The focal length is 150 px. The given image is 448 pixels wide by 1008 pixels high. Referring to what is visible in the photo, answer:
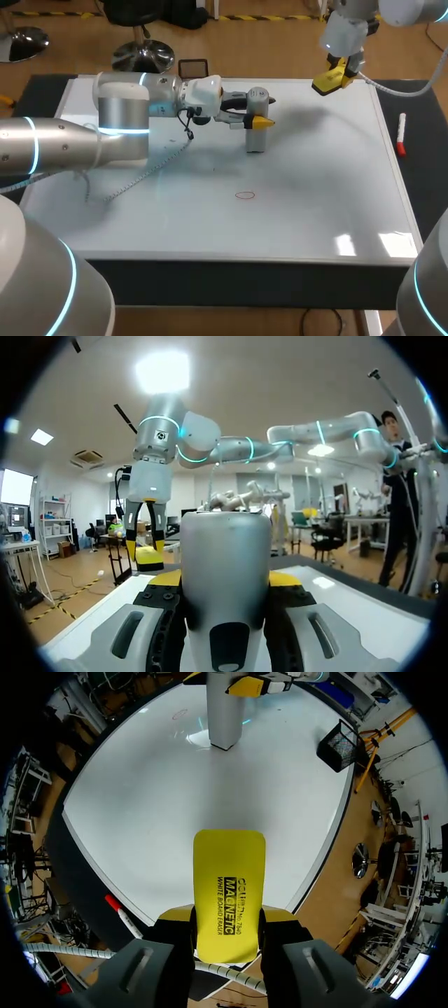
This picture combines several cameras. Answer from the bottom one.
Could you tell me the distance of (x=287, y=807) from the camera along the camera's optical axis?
0.23 metres

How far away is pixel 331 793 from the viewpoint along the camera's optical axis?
243mm

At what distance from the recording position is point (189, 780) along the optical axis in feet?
0.73

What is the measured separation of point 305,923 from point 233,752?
13.99 inches

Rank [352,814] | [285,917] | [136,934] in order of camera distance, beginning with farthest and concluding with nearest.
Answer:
1. [352,814]
2. [136,934]
3. [285,917]

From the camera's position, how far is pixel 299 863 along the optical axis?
228 mm

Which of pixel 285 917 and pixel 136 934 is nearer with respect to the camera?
pixel 285 917

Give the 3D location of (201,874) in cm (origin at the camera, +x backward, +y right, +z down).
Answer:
(-9.3, -1.7, 2.0)

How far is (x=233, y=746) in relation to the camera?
9.18 inches

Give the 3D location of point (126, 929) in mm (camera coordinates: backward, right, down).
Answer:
(-199, -196, 166)

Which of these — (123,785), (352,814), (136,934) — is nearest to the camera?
(136,934)

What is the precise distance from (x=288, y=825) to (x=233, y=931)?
0.641 ft

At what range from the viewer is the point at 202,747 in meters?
0.23

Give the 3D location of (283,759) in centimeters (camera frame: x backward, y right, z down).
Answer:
(-23.9, 10.7, -16.2)

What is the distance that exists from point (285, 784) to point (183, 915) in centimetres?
25.2

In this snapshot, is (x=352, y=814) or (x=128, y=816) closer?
(x=128, y=816)

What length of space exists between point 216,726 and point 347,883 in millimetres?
402

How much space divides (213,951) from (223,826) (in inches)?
6.78

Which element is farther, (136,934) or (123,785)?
(123,785)

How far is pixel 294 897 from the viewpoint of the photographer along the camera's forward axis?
0.736ft

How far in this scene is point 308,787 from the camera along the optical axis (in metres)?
0.24

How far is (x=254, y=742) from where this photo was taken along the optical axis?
237mm

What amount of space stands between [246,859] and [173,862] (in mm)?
154
